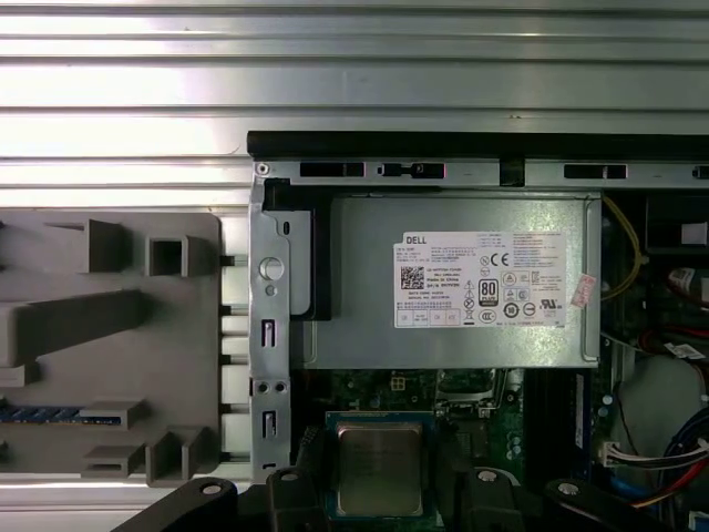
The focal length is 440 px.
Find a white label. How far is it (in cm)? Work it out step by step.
Pixel: (473, 277)
Edge pixels: (394, 279), (564, 279)
Apparent size = 564 - 394 = 170 px
True size ≈ 7.6 cm
Distance = focal length × true size / apparent size = 440 × 7.6 / 170 = 19.7 cm
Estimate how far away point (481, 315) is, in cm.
19.6
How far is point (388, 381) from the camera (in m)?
0.34
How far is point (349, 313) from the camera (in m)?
0.20
